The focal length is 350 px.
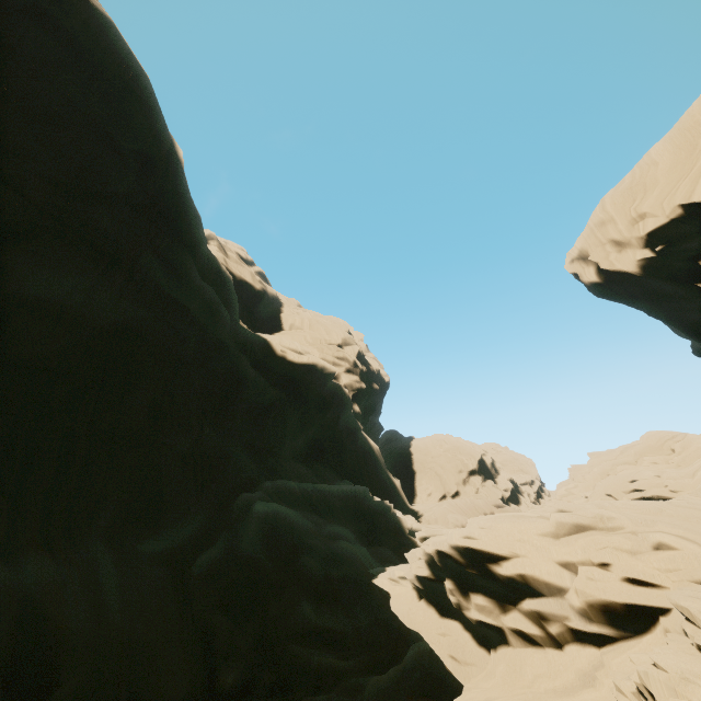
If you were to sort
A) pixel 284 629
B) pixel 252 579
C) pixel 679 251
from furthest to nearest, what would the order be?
pixel 679 251 > pixel 252 579 > pixel 284 629

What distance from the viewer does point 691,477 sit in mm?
13766

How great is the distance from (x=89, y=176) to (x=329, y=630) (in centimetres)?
2163

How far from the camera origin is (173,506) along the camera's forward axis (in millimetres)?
15297

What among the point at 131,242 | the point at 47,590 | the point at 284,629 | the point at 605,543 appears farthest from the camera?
the point at 131,242

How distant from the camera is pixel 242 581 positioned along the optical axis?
15.0m

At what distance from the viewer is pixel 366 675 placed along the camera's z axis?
15.0m

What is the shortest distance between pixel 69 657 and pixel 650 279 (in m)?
30.9

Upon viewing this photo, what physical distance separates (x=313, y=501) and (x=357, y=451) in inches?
701

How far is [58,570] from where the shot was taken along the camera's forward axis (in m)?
10.4

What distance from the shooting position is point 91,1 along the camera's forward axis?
54.3 feet

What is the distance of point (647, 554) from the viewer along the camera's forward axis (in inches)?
253

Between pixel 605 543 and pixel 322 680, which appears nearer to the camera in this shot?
pixel 605 543

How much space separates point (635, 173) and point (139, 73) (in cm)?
2937

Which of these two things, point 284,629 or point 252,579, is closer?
point 284,629

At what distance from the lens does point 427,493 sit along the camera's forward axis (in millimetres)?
46500

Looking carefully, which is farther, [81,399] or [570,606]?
[81,399]

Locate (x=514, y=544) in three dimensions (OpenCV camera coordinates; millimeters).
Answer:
(3506, 4162, 7504)

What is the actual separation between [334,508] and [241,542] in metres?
6.99

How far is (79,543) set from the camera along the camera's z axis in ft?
38.8

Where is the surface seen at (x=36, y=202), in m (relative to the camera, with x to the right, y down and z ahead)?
(-12.07, -5.71, 13.48)

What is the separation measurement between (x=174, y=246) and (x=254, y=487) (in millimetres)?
13879

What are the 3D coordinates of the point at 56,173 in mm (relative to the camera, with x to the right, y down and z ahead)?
(-12789, -7693, 15242)
